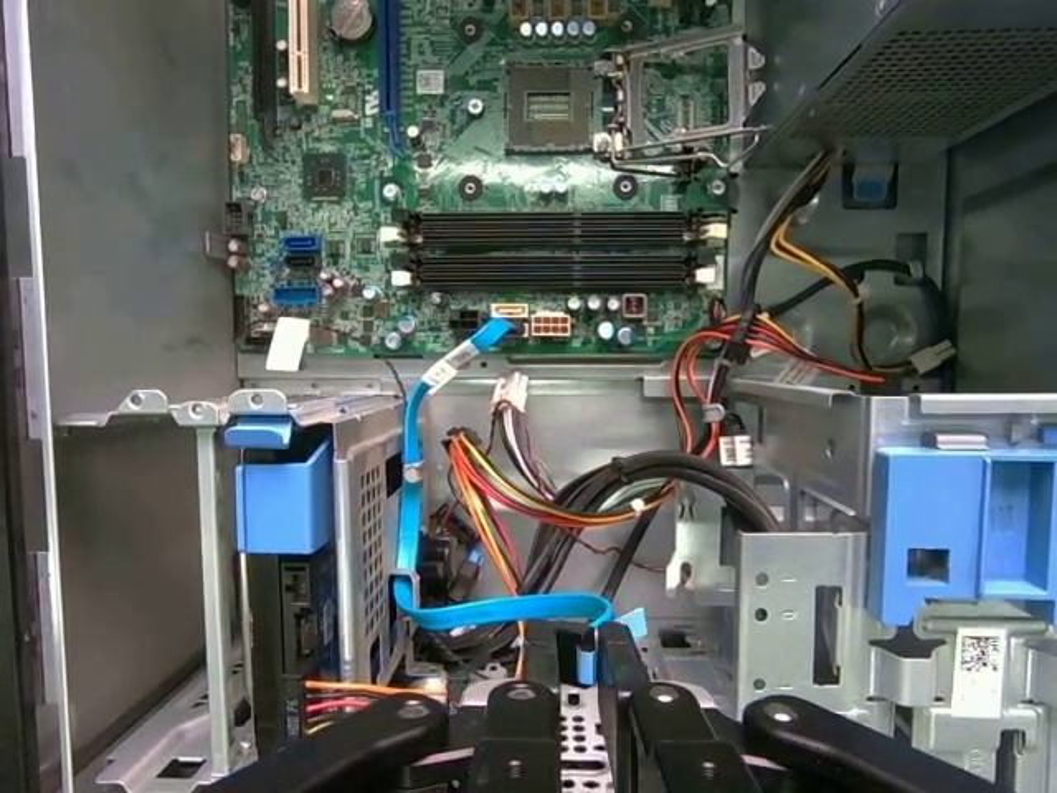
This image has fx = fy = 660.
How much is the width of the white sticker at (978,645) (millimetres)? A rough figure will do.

13 mm.

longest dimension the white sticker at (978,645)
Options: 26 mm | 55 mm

26 mm

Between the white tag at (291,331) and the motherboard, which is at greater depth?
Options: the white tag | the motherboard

the motherboard

